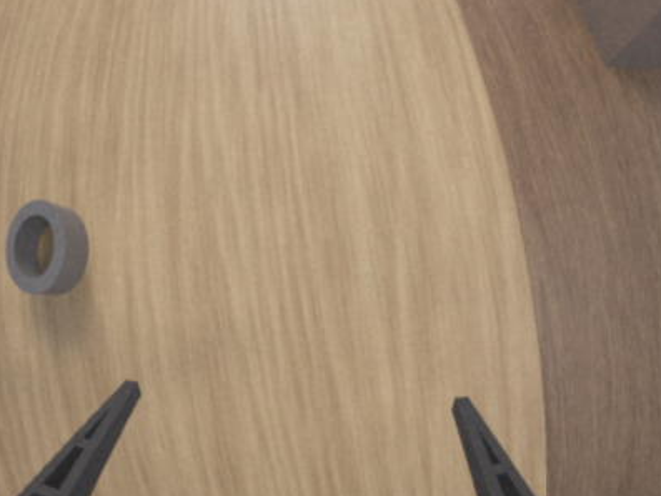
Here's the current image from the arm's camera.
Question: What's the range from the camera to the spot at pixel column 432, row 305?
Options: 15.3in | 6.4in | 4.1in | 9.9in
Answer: 6.4in

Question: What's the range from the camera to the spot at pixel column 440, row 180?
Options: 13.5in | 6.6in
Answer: 6.6in

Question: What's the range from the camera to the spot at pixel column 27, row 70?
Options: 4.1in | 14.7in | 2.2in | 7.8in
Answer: 7.8in

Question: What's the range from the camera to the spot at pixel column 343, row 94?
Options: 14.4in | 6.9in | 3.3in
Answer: 6.9in

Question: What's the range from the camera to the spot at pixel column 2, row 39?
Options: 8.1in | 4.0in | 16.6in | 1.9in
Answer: 8.1in

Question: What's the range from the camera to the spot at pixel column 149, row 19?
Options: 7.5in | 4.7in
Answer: 7.5in

